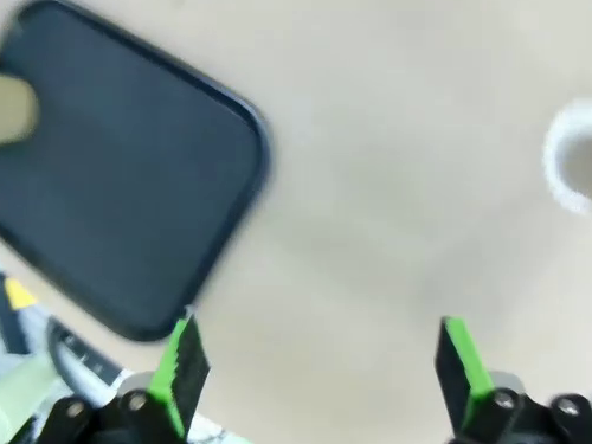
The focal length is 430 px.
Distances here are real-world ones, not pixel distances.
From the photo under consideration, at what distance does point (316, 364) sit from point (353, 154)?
0.199m

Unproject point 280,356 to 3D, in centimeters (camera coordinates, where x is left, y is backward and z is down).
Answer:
(1.6, -39.9, 13.0)

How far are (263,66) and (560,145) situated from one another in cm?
27.0

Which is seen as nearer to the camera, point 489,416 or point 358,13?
point 489,416

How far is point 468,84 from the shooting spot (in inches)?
12.89

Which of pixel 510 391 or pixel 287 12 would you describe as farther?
pixel 287 12

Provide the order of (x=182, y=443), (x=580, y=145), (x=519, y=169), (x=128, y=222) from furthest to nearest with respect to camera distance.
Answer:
(x=128, y=222) → (x=519, y=169) → (x=580, y=145) → (x=182, y=443)

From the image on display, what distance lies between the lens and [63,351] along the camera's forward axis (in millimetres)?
597

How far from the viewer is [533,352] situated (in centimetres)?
36.8

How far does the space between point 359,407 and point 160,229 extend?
260mm

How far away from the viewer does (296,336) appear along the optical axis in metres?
0.392

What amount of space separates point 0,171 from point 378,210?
1.316 ft

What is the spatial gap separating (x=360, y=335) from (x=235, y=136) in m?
0.210

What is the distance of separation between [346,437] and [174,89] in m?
0.381

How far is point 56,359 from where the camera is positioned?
0.601 meters

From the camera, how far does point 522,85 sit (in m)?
0.321

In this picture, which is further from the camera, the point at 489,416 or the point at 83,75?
the point at 83,75

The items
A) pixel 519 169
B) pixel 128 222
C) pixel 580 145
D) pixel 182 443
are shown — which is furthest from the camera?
pixel 128 222

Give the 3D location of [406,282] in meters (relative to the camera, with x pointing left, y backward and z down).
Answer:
(-0.097, -0.368, 0.054)

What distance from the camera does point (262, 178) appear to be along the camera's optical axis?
1.161 feet

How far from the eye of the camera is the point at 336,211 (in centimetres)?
36.3

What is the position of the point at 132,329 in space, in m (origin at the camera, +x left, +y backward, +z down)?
(0.165, -0.403, 0.108)

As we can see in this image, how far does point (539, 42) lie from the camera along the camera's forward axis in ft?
1.018
